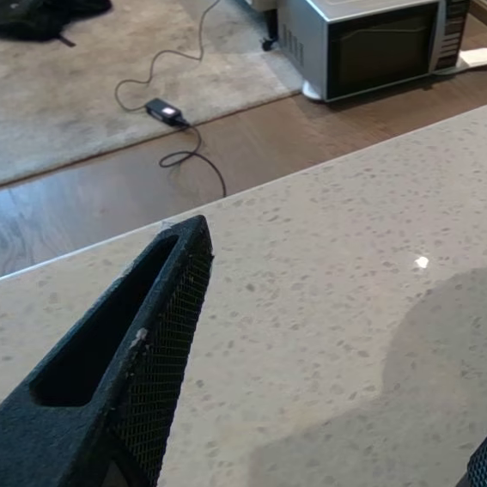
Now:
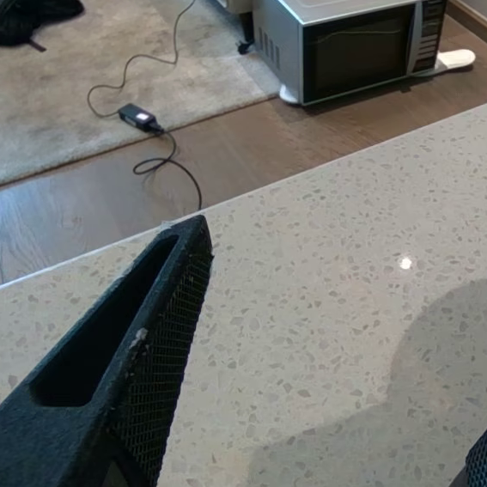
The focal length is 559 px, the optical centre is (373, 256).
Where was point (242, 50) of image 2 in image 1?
[266, 46]
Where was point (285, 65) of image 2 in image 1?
[309, 62]
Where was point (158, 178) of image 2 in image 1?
[183, 171]
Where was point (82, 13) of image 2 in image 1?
[111, 9]
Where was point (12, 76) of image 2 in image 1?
[43, 71]
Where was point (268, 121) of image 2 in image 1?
[291, 117]
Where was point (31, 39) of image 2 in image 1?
[61, 35]
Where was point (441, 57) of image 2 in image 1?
[463, 55]
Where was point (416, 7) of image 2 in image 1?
[439, 5]
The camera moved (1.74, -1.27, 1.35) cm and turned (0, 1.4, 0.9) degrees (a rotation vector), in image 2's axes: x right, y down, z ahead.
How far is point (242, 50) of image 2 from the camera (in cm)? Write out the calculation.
Match in image 1: (266, 46)
Lens distortion: small
With the camera's turn undone = (266, 46) rotated by (0, -1.4, -0.9) degrees = (248, 47)
Shift in x = 248 - 242 = 6 px, too small to triangulate
Depth: about 174.3 cm
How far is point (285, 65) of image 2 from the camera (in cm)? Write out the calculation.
Match in image 1: (309, 62)
Lens distortion: small
With the camera's turn undone = (309, 62) rotated by (0, -1.4, -0.9) degrees = (292, 63)
Shift in x = 292 - 285 = 7 px, too small to triangulate
Depth: about 156.3 cm
